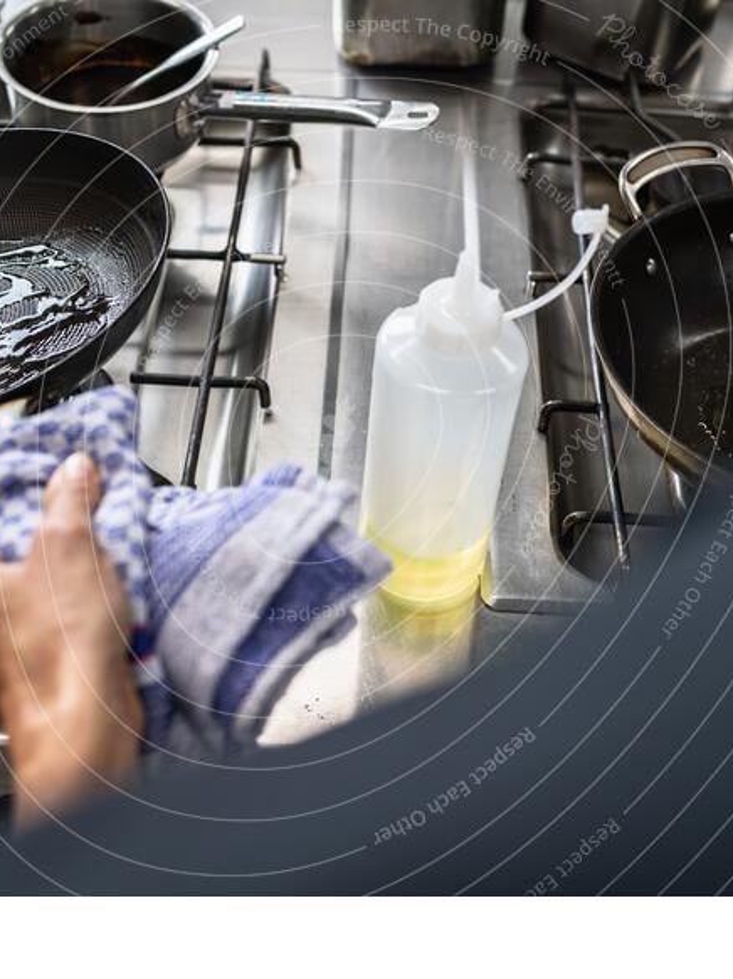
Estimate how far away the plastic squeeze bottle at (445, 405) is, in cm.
43.1
